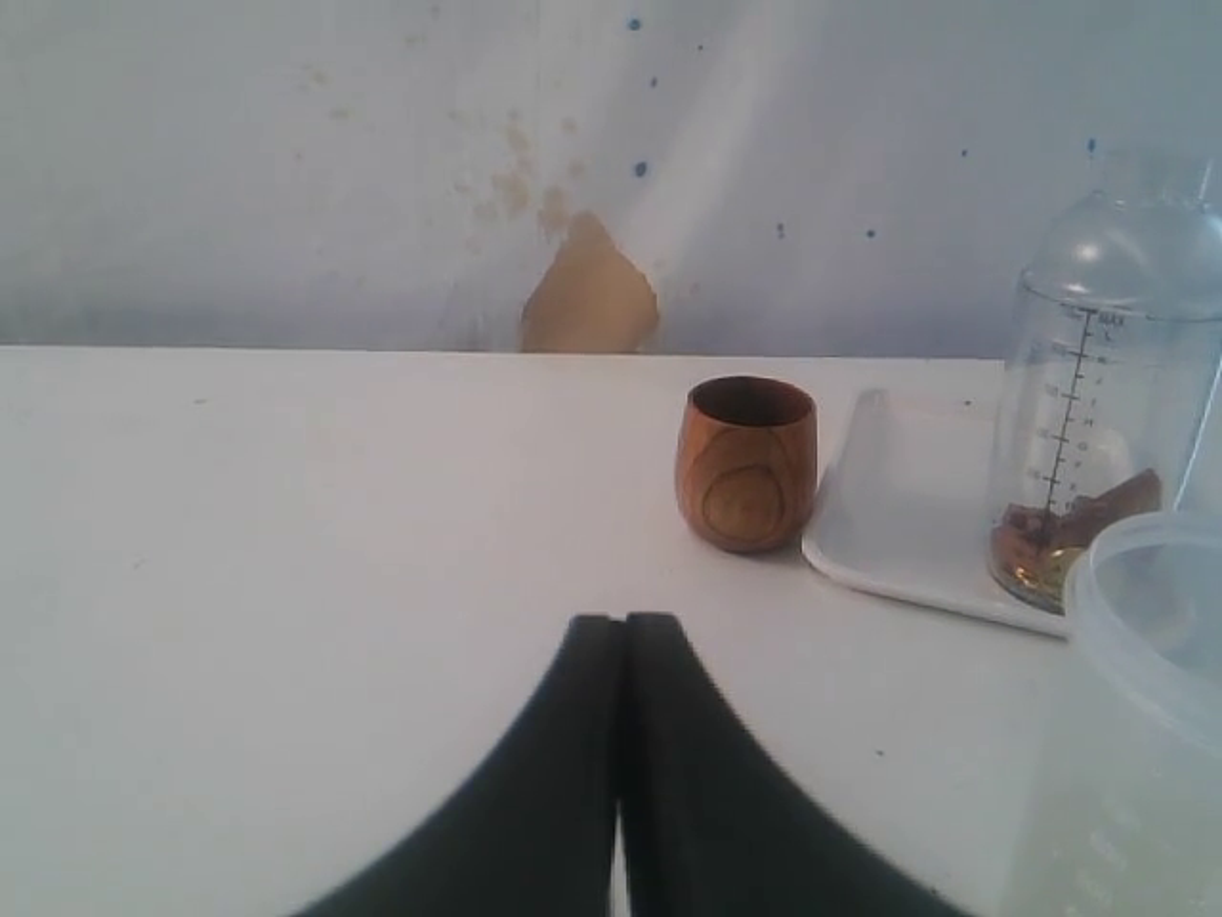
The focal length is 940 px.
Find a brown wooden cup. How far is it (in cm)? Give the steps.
Pixel: (745, 465)
Opposite edges: (676, 466), (816, 466)
Span in pixels = 816 − 676 = 140 px
True span ≈ 6.1 cm
Distance = focal length × true span / span in pixels = 940 × 6.1 / 140 = 41.0 cm
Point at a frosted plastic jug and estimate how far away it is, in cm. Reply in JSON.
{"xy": [1146, 709], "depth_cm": 20.0}
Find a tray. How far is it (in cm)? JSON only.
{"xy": [898, 518], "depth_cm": 44.9}
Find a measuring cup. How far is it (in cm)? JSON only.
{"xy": [1098, 409], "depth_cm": 34.6}
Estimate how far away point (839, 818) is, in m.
0.289
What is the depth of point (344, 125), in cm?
59.0
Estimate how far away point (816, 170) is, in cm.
60.1
